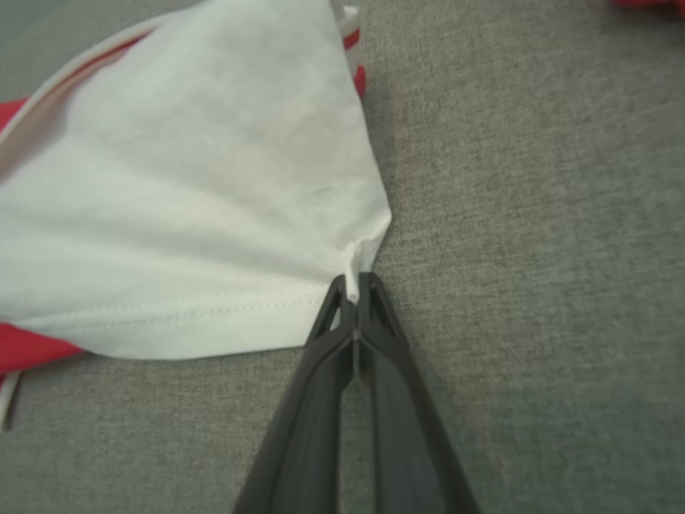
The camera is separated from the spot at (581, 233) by 82 millimetres.
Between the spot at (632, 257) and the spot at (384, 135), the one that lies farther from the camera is the spot at (384, 135).
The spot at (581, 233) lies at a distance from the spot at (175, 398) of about 119 millimetres.
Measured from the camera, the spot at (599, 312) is 76 millimetres away.
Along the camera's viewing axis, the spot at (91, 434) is 112 millimetres out.
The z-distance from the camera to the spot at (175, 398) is 105 millimetres.
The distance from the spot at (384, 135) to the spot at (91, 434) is 134 millimetres.
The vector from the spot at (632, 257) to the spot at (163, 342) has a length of 128 millimetres.
